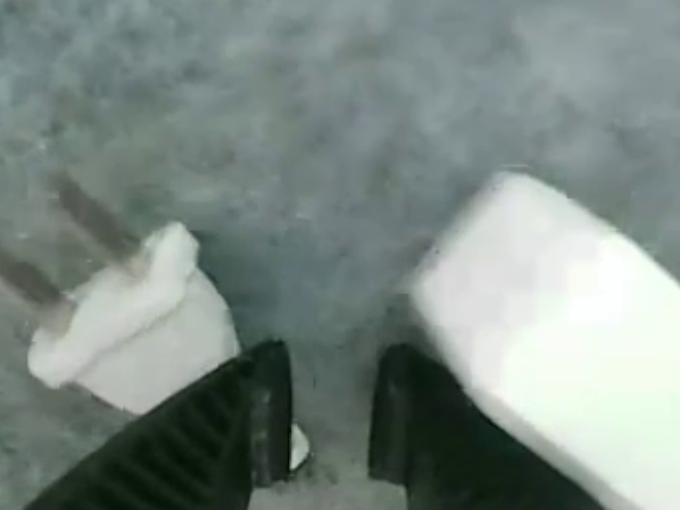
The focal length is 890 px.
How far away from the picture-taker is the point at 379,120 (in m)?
0.102

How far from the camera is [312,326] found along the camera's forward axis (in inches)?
4.68

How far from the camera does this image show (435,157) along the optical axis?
10.4 cm

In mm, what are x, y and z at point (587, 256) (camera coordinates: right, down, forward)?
(27, 0, 96)

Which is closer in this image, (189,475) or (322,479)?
(189,475)

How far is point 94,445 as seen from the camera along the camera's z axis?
136 mm

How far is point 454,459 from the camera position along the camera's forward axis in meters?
0.103

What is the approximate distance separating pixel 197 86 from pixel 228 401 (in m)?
0.039

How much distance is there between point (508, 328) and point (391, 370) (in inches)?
0.93

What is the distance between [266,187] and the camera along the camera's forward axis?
0.108 metres

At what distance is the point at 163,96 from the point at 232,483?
1.83 inches

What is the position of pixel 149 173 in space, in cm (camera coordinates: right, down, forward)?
(-2.3, -1.0, 10.9)

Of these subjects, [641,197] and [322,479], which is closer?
[641,197]

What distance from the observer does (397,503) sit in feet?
0.448

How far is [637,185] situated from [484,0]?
0.094 ft

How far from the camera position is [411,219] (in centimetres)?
10.9

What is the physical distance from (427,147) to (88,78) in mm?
40

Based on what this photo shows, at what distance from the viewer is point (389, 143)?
103mm

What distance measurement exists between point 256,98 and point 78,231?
0.101ft

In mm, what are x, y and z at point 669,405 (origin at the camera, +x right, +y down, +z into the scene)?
(35, 16, 96)

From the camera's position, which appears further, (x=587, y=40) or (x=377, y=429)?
(x=377, y=429)
